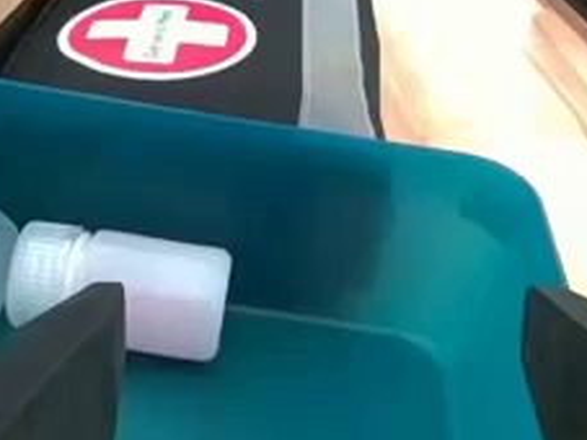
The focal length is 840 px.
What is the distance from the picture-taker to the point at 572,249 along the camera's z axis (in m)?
0.333

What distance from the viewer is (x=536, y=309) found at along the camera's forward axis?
4.18 inches

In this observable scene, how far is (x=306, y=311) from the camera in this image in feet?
0.894

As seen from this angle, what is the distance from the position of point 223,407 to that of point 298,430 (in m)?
0.022

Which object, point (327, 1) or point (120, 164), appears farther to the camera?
point (327, 1)

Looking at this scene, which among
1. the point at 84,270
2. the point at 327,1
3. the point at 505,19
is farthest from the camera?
the point at 505,19

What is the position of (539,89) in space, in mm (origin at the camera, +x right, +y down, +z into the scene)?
(130, -70, 446)

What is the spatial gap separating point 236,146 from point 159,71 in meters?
0.042

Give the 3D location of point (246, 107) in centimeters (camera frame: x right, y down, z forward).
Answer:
(-1.4, -3.4, 25.4)

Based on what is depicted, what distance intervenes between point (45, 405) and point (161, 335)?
16.3cm

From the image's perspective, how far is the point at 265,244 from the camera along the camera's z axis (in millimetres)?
257

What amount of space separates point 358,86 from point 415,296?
7.3 cm

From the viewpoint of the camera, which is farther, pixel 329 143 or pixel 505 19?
pixel 505 19

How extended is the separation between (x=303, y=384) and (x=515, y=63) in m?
0.283

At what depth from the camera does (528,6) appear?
542 millimetres

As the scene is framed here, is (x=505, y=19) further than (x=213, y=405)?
Yes

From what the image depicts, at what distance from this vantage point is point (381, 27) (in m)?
0.482

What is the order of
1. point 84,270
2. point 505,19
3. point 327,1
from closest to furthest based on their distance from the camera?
point 84,270 → point 327,1 → point 505,19

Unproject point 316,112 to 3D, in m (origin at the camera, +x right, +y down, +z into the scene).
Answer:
(0.007, -0.033, 0.258)

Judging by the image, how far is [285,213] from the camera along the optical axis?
0.823 feet

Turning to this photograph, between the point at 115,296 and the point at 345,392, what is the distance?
6.39 inches

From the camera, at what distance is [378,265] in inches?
10.22

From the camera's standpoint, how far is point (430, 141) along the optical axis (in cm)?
38.4
